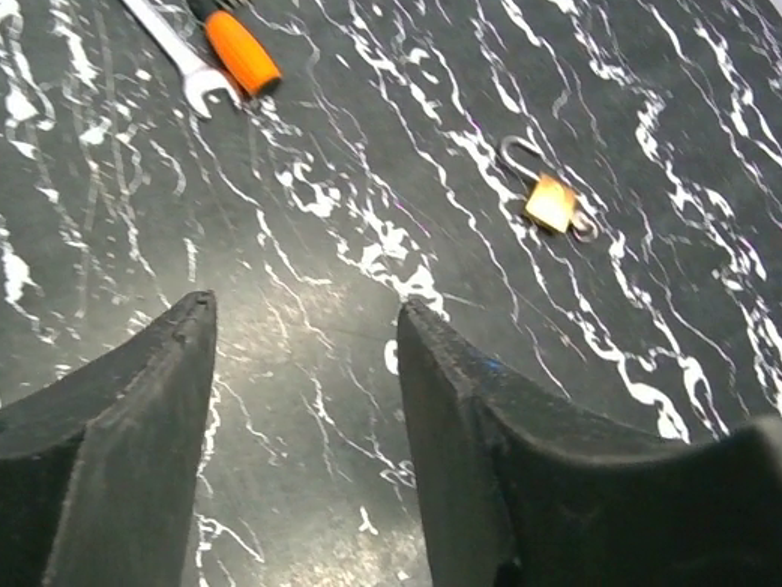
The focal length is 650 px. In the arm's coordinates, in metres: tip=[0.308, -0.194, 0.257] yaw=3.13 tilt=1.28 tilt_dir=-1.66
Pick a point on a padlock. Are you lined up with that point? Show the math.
Padlock: at (553, 210)
Where the gripper would land if it went straight down: (203, 423)
Offset right in the image ~ 0.236 m
Offset up in the image ~ 0.152 m
Image right, in the arm's axes = (cos(yaw), sin(yaw)) = (cos(3.13), sin(3.13)) = (-1.000, 0.012)
Image up, in the arm's axes = (-sin(yaw), cos(yaw)) = (-0.012, -1.000)
Move = offset right * image right + offset up * image up = 0.236 * (-1.000, 0.012) + 0.152 * (-0.012, -1.000) = (-0.238, -0.149) m
Goal = tip + move = (0.308, -0.194) + (-0.238, -0.149) = (0.070, -0.343) m
Length of the move = sqrt((-0.238)**2 + (-0.149)**2) = 0.281 m
Lined up (within 0.02 m)? 0.281 >= 0.02, so no
